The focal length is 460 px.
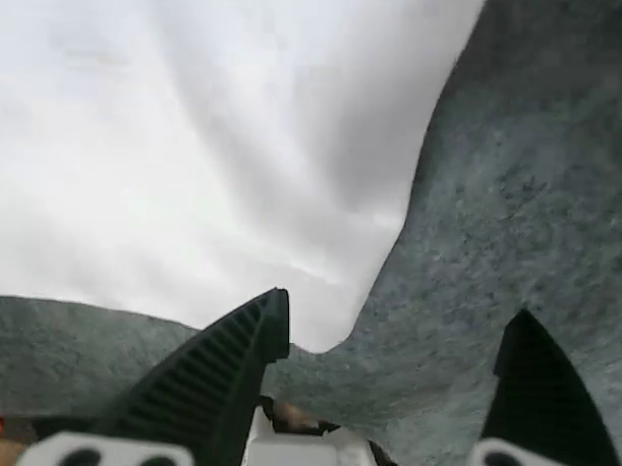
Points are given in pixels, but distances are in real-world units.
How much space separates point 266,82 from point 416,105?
47 millimetres

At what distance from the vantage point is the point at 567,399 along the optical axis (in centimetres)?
8.4

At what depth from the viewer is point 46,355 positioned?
22.3 cm

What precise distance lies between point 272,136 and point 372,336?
99mm

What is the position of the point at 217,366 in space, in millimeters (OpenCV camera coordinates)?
(-20, 29, 99)

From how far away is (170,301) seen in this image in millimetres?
198

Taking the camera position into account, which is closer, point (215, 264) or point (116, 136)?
point (116, 136)

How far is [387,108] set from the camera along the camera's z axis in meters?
0.143

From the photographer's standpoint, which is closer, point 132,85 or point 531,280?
point 132,85

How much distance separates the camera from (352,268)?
0.591 feet

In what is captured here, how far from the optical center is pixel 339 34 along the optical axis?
0.429ft

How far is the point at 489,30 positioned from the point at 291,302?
122 mm

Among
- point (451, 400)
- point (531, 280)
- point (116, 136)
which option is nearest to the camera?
point (116, 136)

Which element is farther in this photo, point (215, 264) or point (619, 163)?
point (215, 264)

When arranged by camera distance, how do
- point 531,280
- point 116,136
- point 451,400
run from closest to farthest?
point 116,136 < point 531,280 < point 451,400

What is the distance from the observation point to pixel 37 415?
0.835ft

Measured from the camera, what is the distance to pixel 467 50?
0.132 metres

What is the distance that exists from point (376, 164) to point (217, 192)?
0.057 m

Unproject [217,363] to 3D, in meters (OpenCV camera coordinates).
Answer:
(-0.020, 0.028, 0.100)

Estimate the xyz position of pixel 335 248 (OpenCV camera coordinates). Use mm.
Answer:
(9, 6, 176)

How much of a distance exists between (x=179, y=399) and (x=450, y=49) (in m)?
0.115

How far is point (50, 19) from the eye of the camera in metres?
0.133

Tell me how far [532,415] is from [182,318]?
0.507ft
